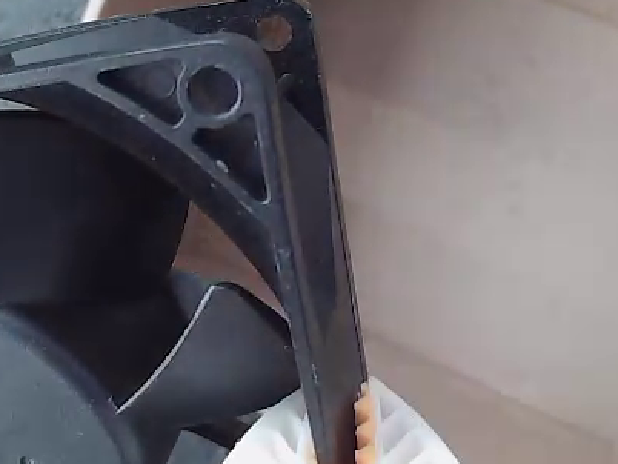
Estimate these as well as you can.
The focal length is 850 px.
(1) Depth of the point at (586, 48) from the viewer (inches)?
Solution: 9.5
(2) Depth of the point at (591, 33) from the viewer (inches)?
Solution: 9.4
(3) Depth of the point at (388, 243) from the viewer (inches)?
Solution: 10.7
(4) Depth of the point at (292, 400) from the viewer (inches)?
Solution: 5.3
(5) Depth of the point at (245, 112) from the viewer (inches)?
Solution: 4.0
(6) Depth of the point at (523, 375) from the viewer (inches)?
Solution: 10.0
